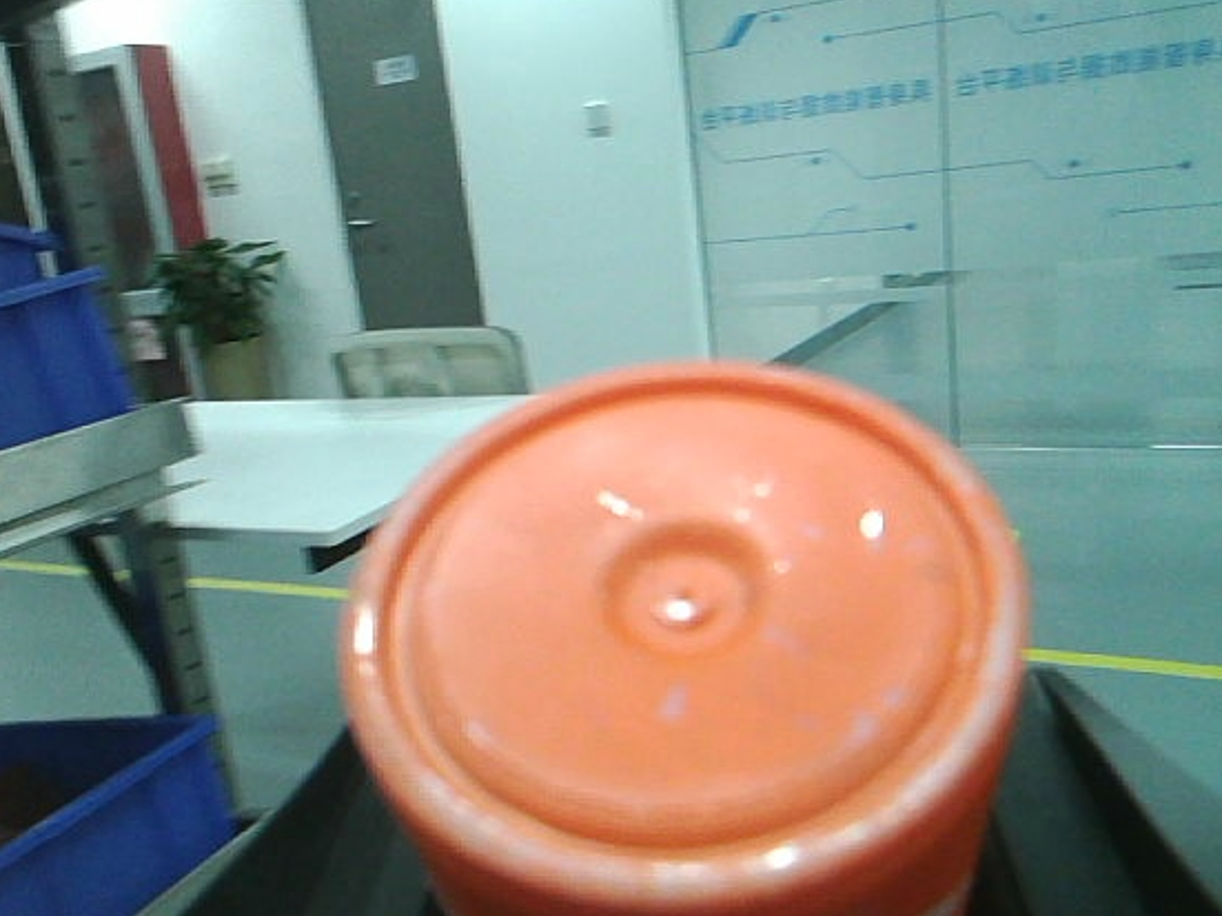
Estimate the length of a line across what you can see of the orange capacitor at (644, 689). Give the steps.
Real size ≈ 4.8 cm
Opposite edges: (344, 689), (1021, 689)
Size in pixels = 1021 − 344 = 677 px
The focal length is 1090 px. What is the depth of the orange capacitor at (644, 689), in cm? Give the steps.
Distance = focal length × real size / size in pixels = 1090 × 4.8 / 677 = 7.7 cm
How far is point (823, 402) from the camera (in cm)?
9.0
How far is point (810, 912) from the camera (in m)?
0.069
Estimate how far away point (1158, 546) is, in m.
2.670
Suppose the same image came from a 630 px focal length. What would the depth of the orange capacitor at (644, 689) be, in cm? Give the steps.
Distance = focal length × real size / size in pixels = 630 × 4.8 / 677 = 4.5 cm
